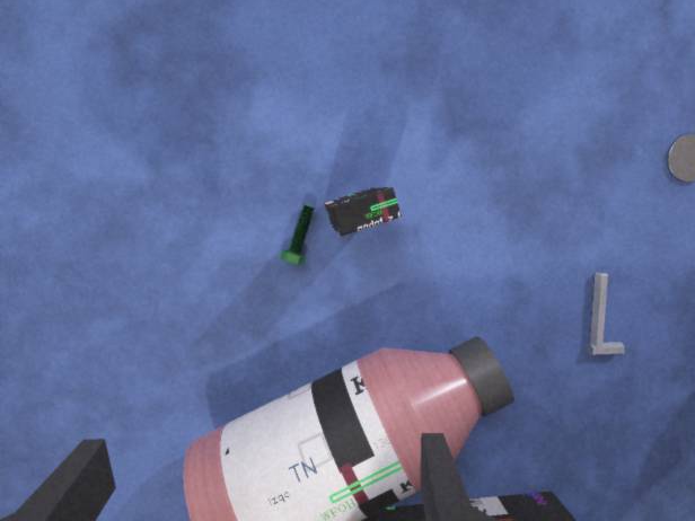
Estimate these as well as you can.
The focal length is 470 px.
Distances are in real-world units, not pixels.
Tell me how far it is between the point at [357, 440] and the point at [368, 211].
81 millimetres.
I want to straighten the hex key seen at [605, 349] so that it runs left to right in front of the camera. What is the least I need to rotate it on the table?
90 deg.
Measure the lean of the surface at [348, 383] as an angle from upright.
19 deg.
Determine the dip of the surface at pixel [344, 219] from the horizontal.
1 deg.
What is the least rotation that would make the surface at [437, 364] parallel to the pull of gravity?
20 deg.
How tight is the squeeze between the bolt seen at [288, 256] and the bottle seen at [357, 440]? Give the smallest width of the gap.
47 millimetres.
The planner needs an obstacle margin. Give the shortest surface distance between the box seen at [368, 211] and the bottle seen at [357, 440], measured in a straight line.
53 millimetres.
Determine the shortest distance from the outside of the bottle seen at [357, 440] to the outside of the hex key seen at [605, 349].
56 millimetres.
